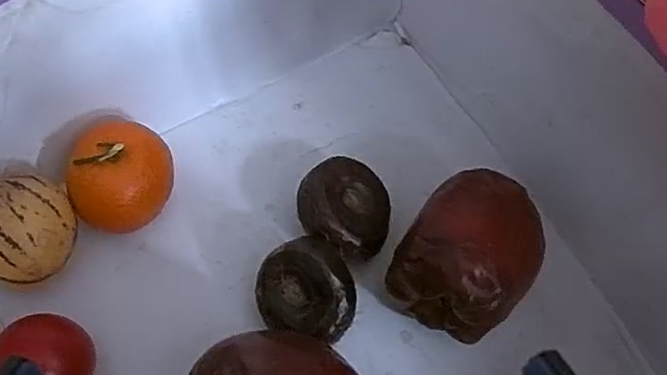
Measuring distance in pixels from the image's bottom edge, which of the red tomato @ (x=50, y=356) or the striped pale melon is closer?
The red tomato.

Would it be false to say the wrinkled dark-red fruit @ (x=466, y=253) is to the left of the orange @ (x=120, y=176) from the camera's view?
Yes.

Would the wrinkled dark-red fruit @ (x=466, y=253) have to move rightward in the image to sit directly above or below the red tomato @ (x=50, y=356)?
No.

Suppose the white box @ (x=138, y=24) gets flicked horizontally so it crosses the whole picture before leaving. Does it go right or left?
Right.

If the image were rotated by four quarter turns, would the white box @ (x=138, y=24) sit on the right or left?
Left.

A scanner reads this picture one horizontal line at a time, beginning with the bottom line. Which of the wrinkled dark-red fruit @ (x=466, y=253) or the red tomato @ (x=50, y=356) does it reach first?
The red tomato.

